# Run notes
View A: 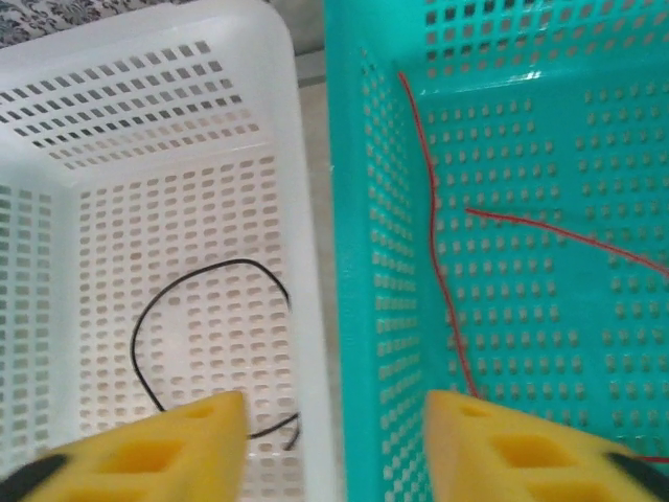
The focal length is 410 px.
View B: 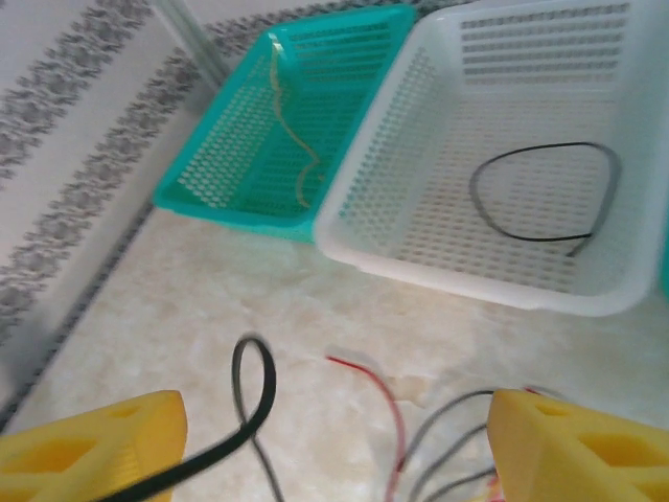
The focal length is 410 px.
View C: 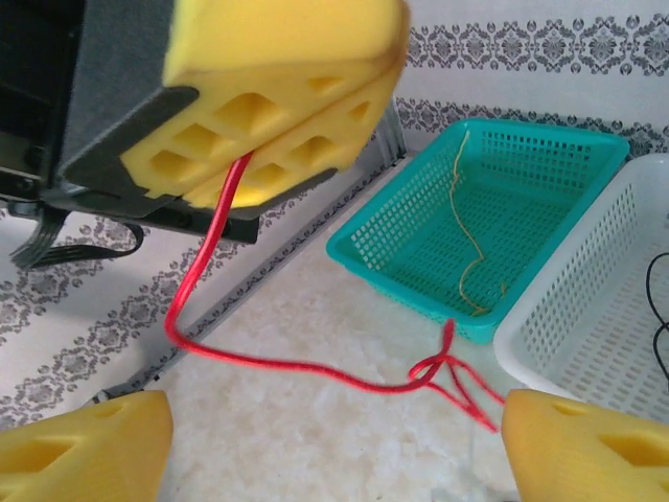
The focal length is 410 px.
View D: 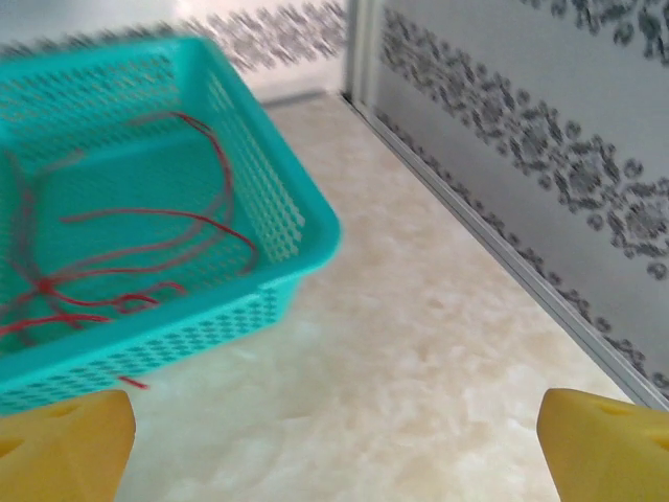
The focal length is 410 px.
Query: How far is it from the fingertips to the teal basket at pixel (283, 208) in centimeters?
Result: 22.6 centimetres.
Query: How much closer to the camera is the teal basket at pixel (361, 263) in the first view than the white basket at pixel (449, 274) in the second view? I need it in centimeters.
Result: 13.8 centimetres.
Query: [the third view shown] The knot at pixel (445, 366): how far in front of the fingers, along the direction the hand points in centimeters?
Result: 32.6 centimetres.
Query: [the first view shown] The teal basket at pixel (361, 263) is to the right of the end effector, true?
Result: Yes.
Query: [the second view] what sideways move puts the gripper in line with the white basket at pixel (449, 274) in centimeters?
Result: 8.8 centimetres to the right.
